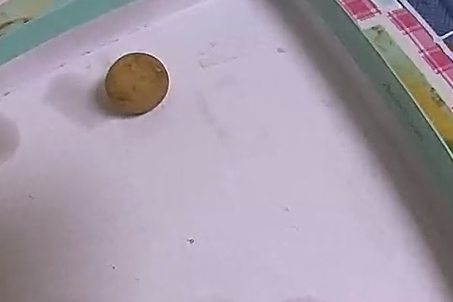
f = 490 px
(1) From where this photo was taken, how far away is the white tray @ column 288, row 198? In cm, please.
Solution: The depth is 17.8 cm.
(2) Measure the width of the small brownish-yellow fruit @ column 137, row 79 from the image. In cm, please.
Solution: About 2.6 cm across.
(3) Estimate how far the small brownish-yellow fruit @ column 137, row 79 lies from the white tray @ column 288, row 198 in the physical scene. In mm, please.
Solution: Estimated: 74 mm.
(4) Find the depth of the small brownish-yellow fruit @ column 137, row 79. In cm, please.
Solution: 18.4 cm from the camera.
